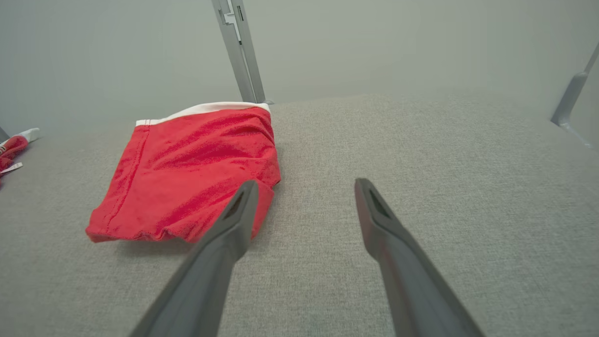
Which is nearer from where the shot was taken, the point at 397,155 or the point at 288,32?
the point at 397,155

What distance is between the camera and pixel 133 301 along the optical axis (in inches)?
7.39

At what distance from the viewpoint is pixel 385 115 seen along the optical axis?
35.4cm

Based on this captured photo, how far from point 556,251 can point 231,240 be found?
0.240 meters

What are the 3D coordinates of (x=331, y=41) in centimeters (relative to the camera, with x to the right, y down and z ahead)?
(8.7, -34.5, 66.1)

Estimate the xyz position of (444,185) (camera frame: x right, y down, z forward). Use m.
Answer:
(0.140, 0.016, 0.236)

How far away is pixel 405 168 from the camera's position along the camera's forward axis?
0.259 m

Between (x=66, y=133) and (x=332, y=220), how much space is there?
594mm

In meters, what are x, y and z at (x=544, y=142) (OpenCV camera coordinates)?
(0.285, -0.030, 0.276)

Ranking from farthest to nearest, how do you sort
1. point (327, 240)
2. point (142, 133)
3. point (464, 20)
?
point (464, 20) > point (142, 133) > point (327, 240)

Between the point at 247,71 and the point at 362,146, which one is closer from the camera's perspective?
the point at 362,146

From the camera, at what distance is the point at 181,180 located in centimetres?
21.8

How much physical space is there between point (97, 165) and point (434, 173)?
17.44 inches

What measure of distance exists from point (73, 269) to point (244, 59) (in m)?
0.639

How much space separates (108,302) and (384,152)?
0.979 feet

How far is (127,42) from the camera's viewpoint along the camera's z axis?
2.196 ft

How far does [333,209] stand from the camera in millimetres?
228

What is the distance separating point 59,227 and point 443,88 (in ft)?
1.945

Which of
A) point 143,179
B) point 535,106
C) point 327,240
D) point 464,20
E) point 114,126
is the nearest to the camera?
point 327,240

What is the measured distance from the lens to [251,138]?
9.59 inches

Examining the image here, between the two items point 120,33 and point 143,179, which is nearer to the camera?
point 143,179

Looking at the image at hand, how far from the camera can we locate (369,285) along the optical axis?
0.176m

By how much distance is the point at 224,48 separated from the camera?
0.676m
